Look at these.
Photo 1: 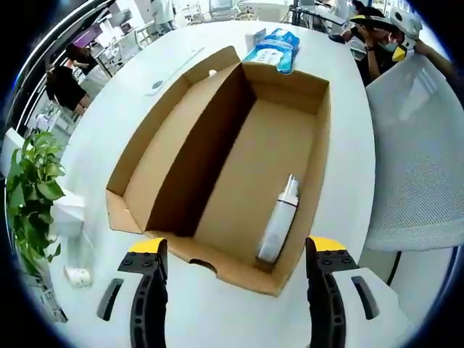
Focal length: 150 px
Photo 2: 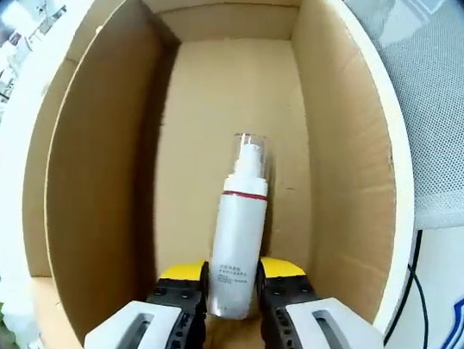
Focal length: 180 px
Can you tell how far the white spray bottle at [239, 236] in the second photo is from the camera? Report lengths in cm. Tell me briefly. It's roughly 10.0 centimeters from the lens.
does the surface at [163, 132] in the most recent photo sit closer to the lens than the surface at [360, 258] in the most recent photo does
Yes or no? no
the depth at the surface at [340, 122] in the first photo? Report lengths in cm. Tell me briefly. Roughly 25.3 centimeters.
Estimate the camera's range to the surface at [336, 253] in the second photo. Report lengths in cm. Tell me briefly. I'd estimate 8.7 centimeters.
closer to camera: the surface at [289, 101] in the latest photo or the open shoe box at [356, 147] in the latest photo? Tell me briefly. The nearer one is the open shoe box at [356, 147] in the latest photo.
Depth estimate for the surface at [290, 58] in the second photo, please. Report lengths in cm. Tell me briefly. I'd say 15.5 centimeters.
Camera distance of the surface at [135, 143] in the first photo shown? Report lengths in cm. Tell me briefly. Somewhere near 24.0 centimeters.
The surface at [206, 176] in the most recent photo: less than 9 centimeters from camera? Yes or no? no
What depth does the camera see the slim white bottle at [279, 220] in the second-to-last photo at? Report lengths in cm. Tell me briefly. Somewhere near 18.1 centimeters.
